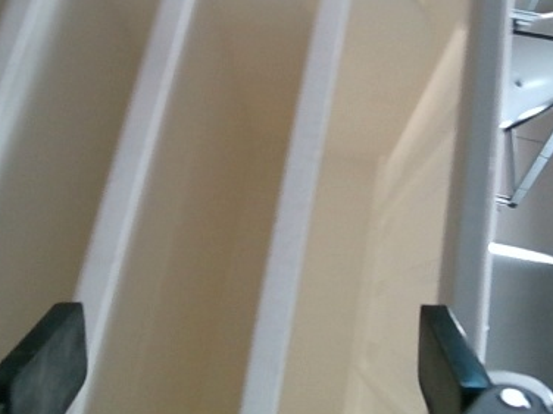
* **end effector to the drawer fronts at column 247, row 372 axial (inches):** 1
